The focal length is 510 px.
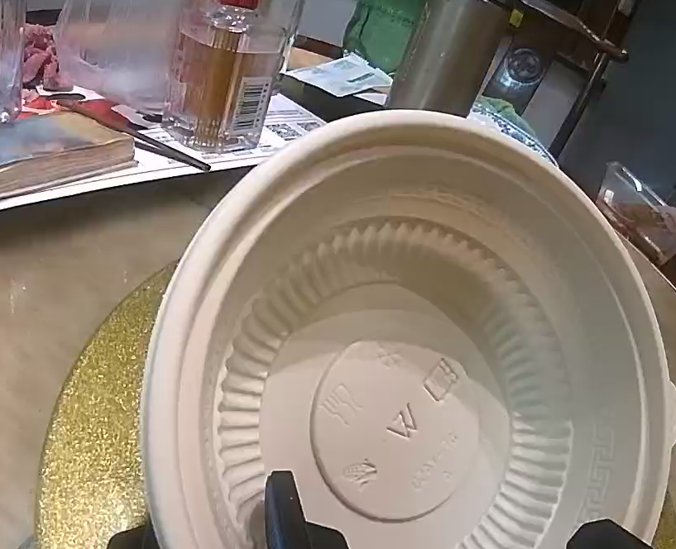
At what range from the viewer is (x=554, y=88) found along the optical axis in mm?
1353

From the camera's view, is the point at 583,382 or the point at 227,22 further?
the point at 227,22

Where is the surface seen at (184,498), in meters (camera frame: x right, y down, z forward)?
(-0.025, 0.037, 0.076)

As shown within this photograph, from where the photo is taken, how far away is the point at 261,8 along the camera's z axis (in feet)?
0.927

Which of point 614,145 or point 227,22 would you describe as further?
point 614,145

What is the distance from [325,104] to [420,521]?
387 millimetres

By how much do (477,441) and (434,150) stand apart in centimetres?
8.7

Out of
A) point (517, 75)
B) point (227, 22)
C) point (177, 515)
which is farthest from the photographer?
point (517, 75)

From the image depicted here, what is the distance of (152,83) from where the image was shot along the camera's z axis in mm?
315

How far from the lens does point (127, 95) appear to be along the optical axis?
323 mm

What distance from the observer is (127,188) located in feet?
0.971

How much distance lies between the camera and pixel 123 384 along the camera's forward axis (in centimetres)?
17.1

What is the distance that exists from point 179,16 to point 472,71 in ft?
0.688

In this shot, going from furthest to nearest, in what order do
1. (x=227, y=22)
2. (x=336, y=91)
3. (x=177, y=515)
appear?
(x=336, y=91) > (x=227, y=22) > (x=177, y=515)

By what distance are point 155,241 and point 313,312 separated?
161mm

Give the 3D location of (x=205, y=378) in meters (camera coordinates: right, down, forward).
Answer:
(-0.024, 0.019, 0.091)

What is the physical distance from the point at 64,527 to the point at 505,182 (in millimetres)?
165

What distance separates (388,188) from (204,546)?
0.097m

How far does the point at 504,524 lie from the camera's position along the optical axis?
0.455ft

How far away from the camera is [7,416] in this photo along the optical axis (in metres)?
0.161

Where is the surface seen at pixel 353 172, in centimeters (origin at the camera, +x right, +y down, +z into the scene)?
(0.4, -2.5, 12.1)

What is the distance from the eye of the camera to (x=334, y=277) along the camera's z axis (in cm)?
14.2

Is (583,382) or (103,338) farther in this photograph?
(103,338)
